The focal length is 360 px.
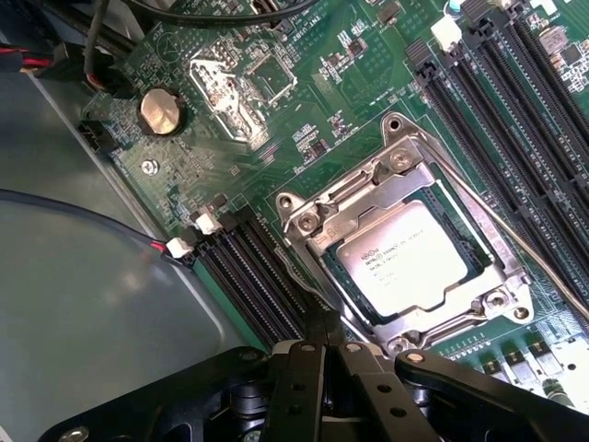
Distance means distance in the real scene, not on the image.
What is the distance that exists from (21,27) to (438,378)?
24.0cm

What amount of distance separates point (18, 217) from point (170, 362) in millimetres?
80

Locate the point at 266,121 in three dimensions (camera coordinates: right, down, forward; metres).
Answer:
(-0.012, -0.046, 0.158)

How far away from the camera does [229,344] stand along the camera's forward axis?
184 millimetres

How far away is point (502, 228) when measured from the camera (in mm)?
141

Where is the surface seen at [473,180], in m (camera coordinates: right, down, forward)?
(0.071, -0.018, 0.142)

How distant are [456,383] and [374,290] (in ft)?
0.222

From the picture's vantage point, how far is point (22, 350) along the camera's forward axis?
0.110 metres

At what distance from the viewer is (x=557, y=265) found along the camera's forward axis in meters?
0.140

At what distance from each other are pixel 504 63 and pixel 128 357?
6.90 inches

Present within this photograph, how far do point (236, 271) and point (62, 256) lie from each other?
2.90 inches

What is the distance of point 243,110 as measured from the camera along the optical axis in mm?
160

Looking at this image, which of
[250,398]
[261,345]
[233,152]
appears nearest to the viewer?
[250,398]

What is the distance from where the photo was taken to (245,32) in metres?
0.151

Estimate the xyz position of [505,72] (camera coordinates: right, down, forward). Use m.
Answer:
(0.076, -0.055, 0.128)

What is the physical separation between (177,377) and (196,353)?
0.075 metres

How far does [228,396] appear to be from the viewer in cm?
9.7

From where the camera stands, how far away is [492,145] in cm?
13.7

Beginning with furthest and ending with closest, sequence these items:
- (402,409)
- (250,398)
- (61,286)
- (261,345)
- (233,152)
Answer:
1. (261,345)
2. (233,152)
3. (61,286)
4. (250,398)
5. (402,409)

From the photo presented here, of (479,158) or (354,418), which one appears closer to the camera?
(354,418)

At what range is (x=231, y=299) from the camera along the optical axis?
0.183 metres

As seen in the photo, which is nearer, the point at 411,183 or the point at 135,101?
the point at 411,183

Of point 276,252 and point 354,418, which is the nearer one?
point 354,418
